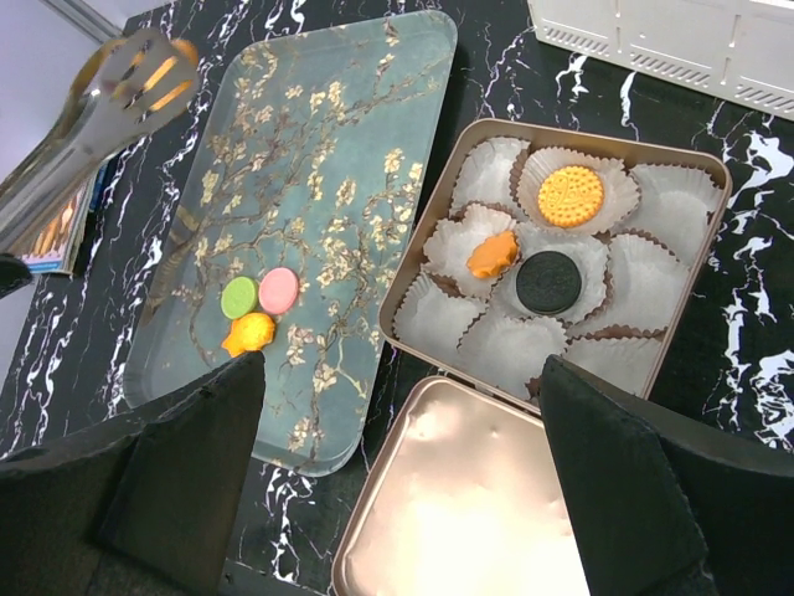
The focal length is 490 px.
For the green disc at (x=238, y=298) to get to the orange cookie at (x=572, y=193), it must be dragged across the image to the right.
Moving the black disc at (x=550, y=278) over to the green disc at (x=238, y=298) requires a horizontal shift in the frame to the left.
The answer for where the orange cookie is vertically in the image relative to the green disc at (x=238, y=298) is up.
